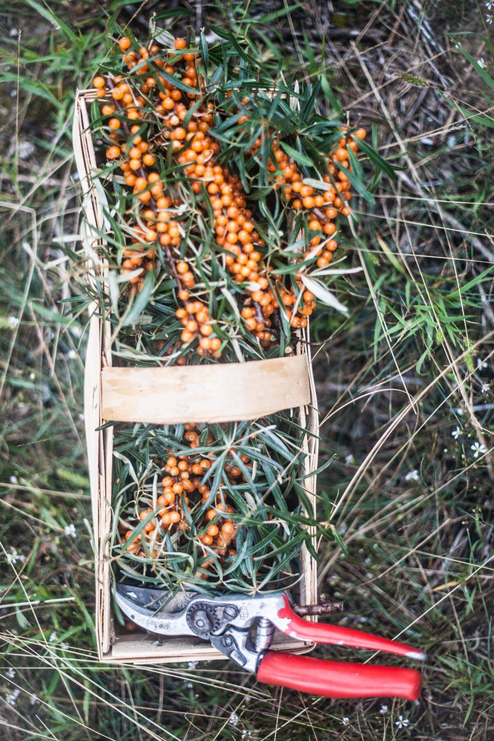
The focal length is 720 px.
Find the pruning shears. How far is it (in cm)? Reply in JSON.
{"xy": [257, 633], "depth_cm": 48.3}
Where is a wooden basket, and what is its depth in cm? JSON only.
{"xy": [166, 410], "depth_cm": 42.0}
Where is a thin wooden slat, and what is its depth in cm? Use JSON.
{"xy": [205, 390], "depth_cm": 41.8}
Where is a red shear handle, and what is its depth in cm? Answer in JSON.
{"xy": [337, 677], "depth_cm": 47.2}
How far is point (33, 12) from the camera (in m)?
0.582
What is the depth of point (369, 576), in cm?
58.2
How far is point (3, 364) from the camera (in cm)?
59.7
